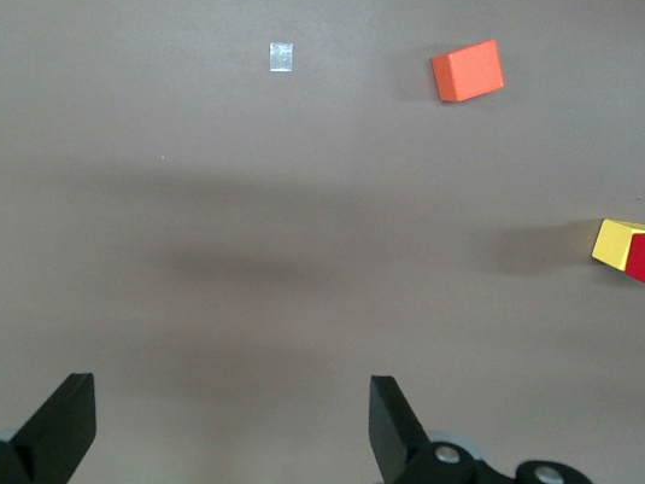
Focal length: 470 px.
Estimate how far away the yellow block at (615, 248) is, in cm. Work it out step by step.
Physical span ≈ 5.2 cm
Endpoints: (610, 265), (625, 222)
Span in the image = sqrt((625 - 610)^2 + (265 - 222)^2) = 46 px
Depth = focal length * physical span / span in the image = 470 * 5.2 / 46 = 53.1 cm
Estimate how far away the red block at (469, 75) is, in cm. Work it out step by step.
Physical span ≈ 4.9 cm
Endpoints: (461, 49), (475, 95)
Span in the image = sqrt((475 - 461)^2 + (95 - 49)^2) = 48 px
Depth = focal length * physical span / span in the image = 470 * 4.9 / 48 = 48.0 cm
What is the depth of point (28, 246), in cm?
55.9
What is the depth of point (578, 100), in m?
0.526
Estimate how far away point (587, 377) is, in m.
0.606
